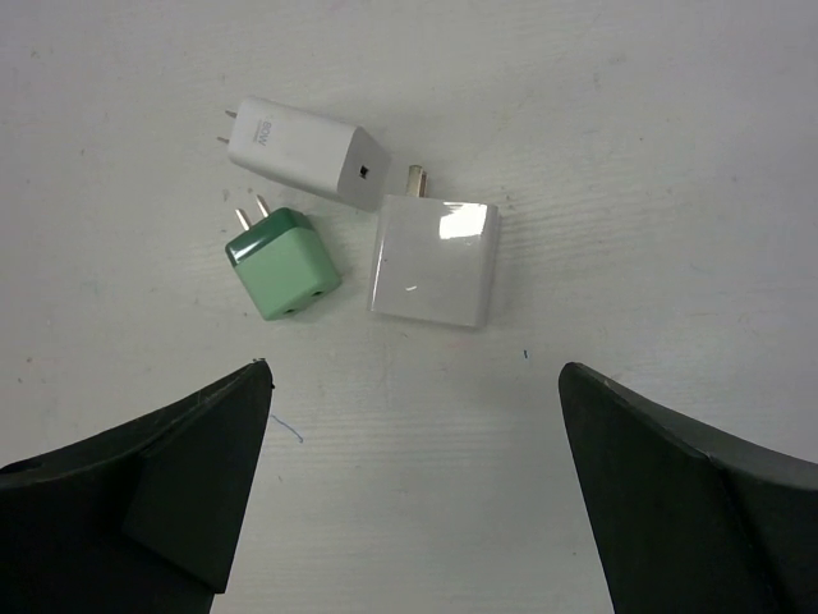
Prompt: Would the green adapter have to move leftward in the picture to reach its centre?
1: no
2: yes
Response: 1: no

Prompt: Which side of the gripper, from the camera's view, would an incorrect description put the white plug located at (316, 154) on, right or left?
1: right
2: left
Response: 1: right

Prompt: To drag the green adapter away from the centre of the photo, which way should it be pulled, left or right?
1: right
2: left
Response: 2: left

Prompt: If a wipe transition reveals the image starting from the right edge, is the gripper revealed before or after the white plug?
1: after
2: before
Response: 2: before

Prompt: If a level laser beam moves downward across the image from its top, which of the white plug or the green adapter does it cross first?
1: the green adapter
2: the white plug
Response: 2: the white plug

